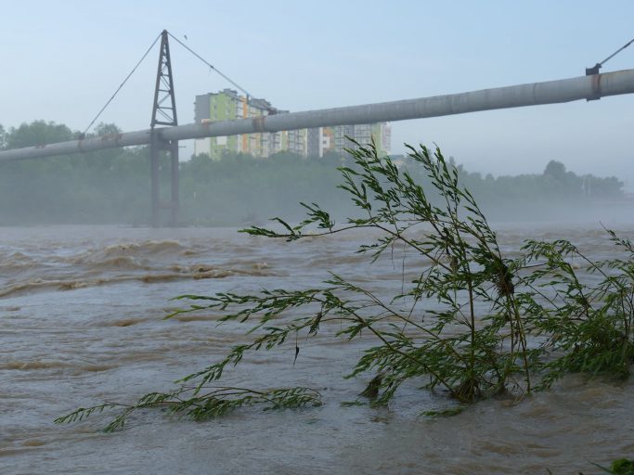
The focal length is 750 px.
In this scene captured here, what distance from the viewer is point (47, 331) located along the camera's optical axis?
602 centimetres

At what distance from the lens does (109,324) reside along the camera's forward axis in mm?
6426

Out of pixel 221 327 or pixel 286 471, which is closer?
pixel 286 471

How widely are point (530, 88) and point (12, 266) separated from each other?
27.2m

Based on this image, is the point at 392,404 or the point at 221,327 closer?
the point at 392,404

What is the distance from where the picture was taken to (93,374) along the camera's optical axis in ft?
14.4

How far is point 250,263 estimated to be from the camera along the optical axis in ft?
45.4

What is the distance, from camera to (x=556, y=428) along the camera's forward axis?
2.91 metres

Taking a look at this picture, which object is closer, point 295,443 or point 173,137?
point 295,443

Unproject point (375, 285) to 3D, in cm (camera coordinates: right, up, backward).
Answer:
(73, -59, -934)

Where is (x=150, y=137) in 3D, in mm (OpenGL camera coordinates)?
(-12100, 7268, -54849)

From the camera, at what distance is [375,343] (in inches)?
201

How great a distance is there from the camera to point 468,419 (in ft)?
9.98

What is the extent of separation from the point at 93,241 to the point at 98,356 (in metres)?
24.6

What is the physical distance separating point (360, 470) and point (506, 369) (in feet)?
3.23

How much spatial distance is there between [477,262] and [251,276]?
27.4 feet

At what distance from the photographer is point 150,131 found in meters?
54.8

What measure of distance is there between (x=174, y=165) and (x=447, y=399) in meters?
53.6

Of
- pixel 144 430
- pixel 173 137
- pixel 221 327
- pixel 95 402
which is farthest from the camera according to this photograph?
pixel 173 137

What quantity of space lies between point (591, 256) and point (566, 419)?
12.8m

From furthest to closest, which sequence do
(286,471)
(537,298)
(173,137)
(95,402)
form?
(173,137) > (537,298) > (95,402) > (286,471)

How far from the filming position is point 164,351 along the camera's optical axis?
509 cm

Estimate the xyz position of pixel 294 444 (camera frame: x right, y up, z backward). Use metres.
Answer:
(-0.08, -0.78, -2.82)
